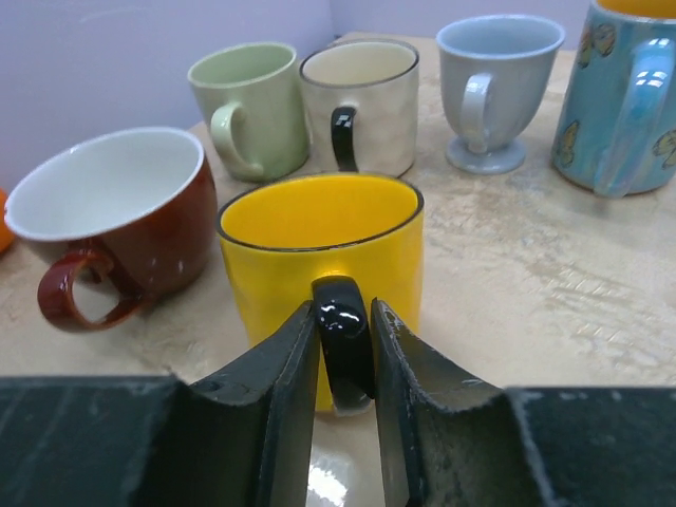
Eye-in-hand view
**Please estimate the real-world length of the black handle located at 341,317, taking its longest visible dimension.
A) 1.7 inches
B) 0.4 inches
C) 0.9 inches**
A

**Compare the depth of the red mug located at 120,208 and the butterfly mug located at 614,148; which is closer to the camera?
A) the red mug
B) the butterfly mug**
B

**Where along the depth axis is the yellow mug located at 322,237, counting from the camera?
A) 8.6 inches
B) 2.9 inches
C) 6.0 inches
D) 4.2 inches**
A

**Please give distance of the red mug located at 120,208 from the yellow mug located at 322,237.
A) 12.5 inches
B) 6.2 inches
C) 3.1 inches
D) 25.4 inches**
B

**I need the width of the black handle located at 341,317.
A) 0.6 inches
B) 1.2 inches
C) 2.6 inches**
A

